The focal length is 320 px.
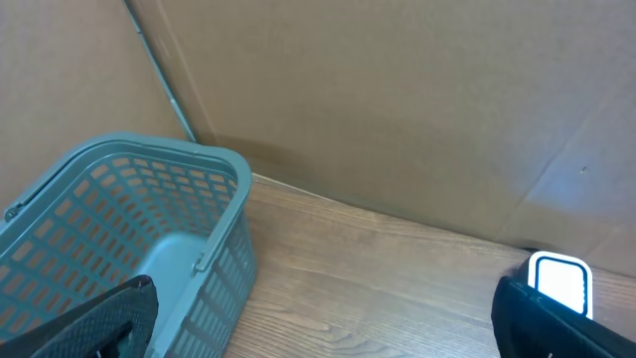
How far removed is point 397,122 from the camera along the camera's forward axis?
53.5cm

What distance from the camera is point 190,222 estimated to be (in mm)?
642

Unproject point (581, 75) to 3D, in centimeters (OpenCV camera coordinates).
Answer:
(30.6, -12.2, 37.3)

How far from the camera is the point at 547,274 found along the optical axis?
51.6 cm

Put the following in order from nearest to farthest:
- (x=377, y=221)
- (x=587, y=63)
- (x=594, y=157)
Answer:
1. (x=587, y=63)
2. (x=594, y=157)
3. (x=377, y=221)

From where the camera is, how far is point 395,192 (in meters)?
0.667

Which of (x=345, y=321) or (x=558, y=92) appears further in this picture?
(x=345, y=321)

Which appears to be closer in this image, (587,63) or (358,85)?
(587,63)

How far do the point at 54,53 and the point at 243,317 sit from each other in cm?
54.4

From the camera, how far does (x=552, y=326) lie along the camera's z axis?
0.069 meters

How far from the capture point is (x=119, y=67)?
0.636 meters

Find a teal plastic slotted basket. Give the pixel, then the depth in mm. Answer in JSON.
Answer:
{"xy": [120, 239], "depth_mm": 583}

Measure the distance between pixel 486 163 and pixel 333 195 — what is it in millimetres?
342

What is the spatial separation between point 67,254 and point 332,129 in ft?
1.558

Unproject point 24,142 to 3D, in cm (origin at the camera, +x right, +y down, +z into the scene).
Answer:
(-46.2, -5.8, 50.0)

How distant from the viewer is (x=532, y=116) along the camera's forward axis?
0.432 metres

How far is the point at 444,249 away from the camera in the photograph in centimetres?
64.7

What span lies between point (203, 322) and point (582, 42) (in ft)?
1.780
